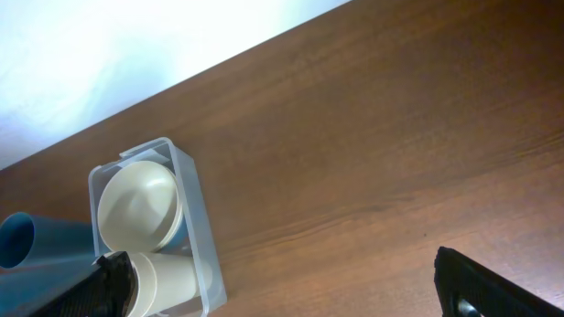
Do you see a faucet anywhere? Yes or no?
No
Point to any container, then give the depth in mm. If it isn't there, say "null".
column 194, row 224, 495 mm
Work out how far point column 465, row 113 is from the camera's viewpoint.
~504 mm
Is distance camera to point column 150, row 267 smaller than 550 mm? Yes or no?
Yes
